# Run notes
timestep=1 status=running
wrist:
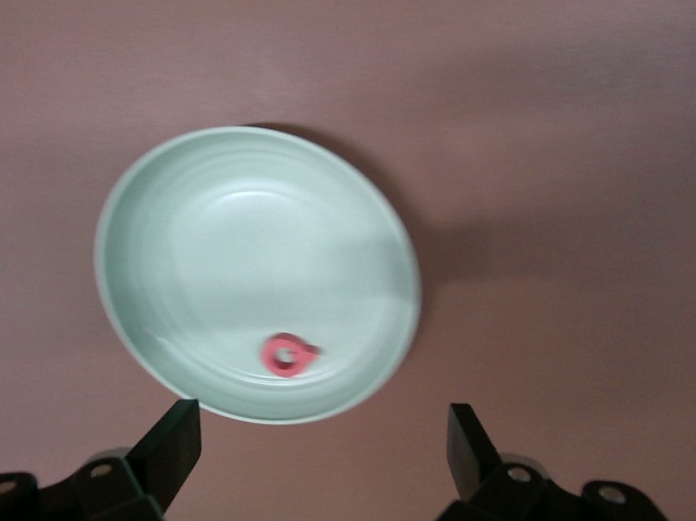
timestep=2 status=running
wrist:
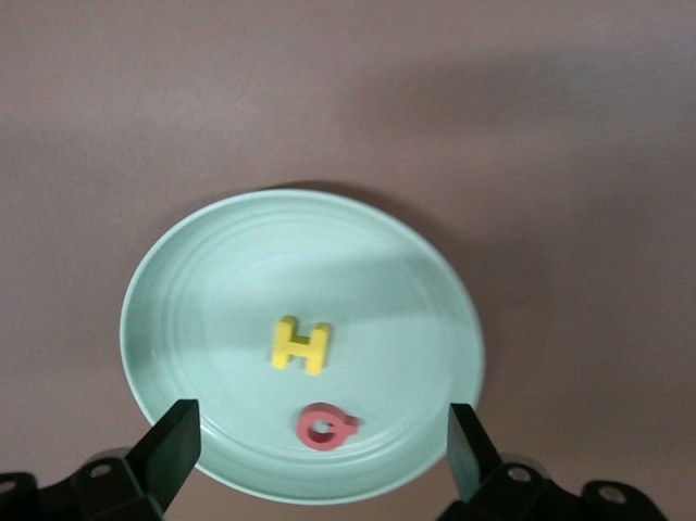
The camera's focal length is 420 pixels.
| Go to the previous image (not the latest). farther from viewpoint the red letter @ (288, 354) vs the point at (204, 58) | The red letter @ (288, 354) |
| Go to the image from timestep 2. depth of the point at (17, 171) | 9.1 in |
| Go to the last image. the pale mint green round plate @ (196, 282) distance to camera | 9.4 in |
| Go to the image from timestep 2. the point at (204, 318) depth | 9.8 in |
